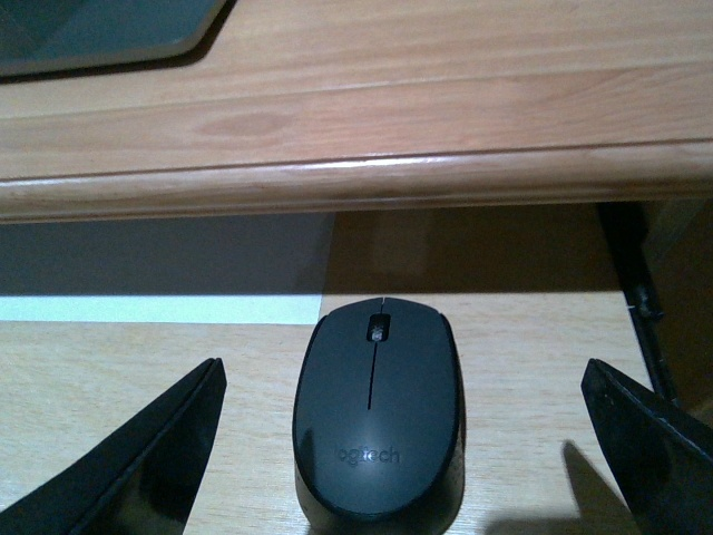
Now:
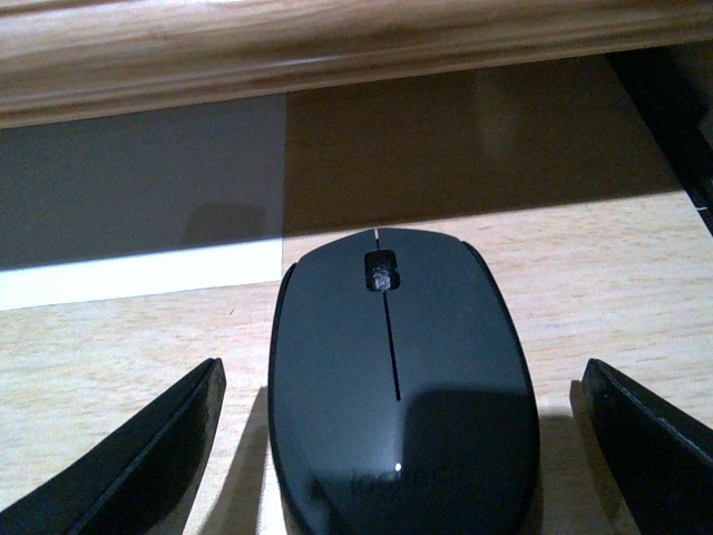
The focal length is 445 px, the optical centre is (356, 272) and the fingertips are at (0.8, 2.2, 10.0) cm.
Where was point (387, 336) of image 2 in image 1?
[370, 370]
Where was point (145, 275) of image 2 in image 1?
[227, 310]
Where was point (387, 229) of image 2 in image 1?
[391, 298]
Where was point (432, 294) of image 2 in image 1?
[408, 347]
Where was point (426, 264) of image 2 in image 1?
[409, 326]
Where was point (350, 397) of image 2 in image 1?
[342, 404]
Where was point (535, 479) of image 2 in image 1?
[445, 469]
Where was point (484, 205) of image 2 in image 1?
[468, 287]
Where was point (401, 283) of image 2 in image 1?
[389, 338]
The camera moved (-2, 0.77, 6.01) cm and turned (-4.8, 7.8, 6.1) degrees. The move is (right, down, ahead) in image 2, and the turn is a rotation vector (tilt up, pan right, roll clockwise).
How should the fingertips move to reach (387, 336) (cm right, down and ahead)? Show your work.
In image 1: (370, 370)
Lens distortion: small
Without the rotation = (370, 370) rotated by (4.8, -7.8, -6.1) degrees = (318, 333)
Parallax in x = 318 − 387 = -69 px
Pixels from centre = 318 − 356 = -38 px
Depth = (focal length × move right − pixels from centre × move ahead) / parallax = (445 × (-2) − (-38) × 6.01) / (-69) = (-890 − (-228.38)) / (-69) = -661.62 / (-69) = 9.6 cm
Right of the camera = (x − centre x) × depth / focal length = (387 − 356) × 9.6 / 445 = 0.7 cm
Down from the camera = (y − centre y) × depth / focal length = (336 − 272) × 9.6 / 445 = 1.4 cm
Offset = (right, down, depth) − fingertips = (0.7, 1.4, 9.6) − (0.8, 2.2, 10.0) = (-0.1, -0.8, -0.4) cm
Between the fingers? yes
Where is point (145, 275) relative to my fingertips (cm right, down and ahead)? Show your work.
In image 1: (227, 310)
Lens distortion: small, but there's too little parallax to triangulate reliably
Estimated depth ≈ 14.7 cm
Right of the camera = (x − centre x) × depth / focal length = (145 − 356) × 14.7 / 445 = -7.0 cm
Down from the camera = (y − centre y) × depth / focal length = (275 − 272) × 14.7 / 445 = 0.1 cm
Offset = (right, down, depth) − fingertips = (-7.0, 0.1, 14.7) − (0.8, 2.2, 10.0) = (-7.8, -2.1, 4.7) cm
Between the fingers? no
